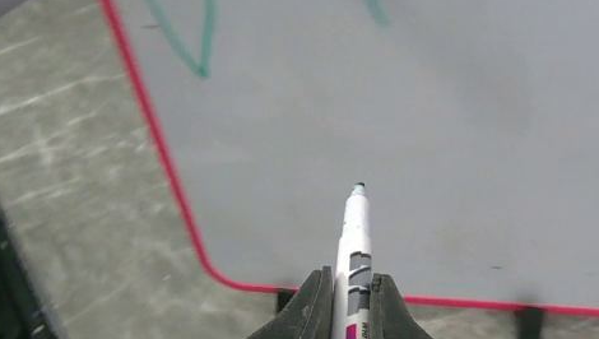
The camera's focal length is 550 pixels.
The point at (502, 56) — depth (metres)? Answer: 0.261 metres
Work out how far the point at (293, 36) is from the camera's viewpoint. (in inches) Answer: 10.7 inches
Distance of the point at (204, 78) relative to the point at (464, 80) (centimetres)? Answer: 12.9 centimetres
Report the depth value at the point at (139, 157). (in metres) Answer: 0.481 metres
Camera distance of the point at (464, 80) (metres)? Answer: 0.269 metres
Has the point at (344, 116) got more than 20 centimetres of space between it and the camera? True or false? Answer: true
